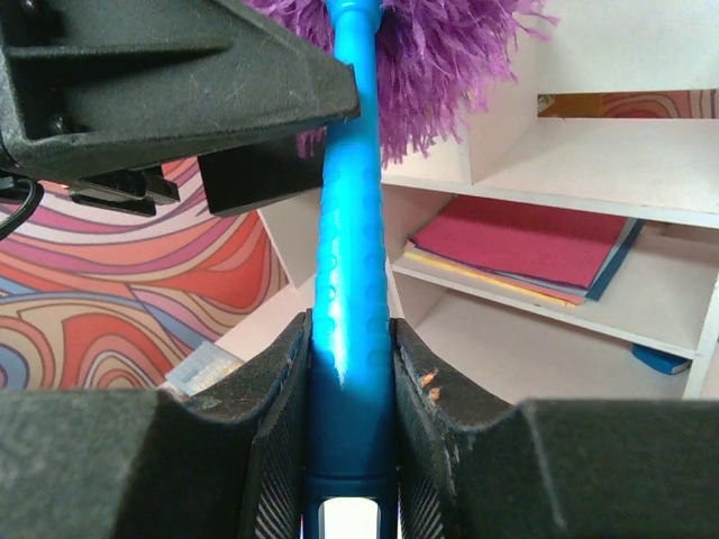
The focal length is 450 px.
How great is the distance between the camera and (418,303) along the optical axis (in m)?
0.615

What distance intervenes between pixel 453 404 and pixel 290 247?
680 millimetres

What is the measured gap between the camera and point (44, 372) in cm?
61.1

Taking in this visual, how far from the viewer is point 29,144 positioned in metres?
0.101

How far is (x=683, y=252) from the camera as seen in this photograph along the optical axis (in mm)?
430

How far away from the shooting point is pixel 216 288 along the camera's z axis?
2.510ft

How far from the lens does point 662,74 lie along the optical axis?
363mm

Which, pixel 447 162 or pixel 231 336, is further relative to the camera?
pixel 231 336

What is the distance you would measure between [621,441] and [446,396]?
0.050 meters

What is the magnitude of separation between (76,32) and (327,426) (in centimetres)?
11.9

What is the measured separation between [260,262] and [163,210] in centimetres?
19.9

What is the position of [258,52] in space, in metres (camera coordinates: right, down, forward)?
(-0.026, -0.057, 0.114)

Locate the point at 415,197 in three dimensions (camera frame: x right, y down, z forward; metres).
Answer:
(0.070, -0.095, 0.546)

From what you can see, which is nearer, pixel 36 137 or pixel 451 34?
pixel 36 137

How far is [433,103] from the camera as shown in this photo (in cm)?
18.4

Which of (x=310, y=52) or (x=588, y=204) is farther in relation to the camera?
(x=588, y=204)

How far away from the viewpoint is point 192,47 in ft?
0.366

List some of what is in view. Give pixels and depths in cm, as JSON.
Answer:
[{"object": "bookshelf", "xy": [585, 191], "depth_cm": 33.8}]
